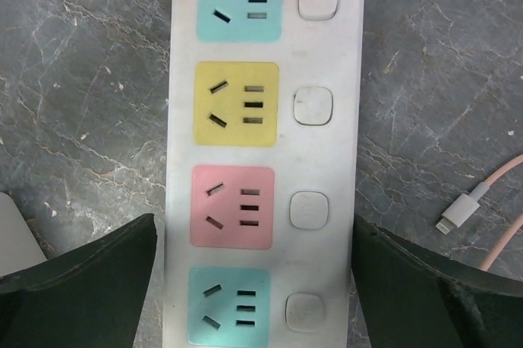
1. Put a dot at the midpoint of the glossy white power strip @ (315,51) and the pink outlet @ (232,193): is the pink outlet @ (232,193) to the dot's left or right?
left
2. If the glossy white power strip were moved halfway toward the teal outlet @ (228,290), would it then be left of the teal outlet @ (228,290) in the camera's view?
no
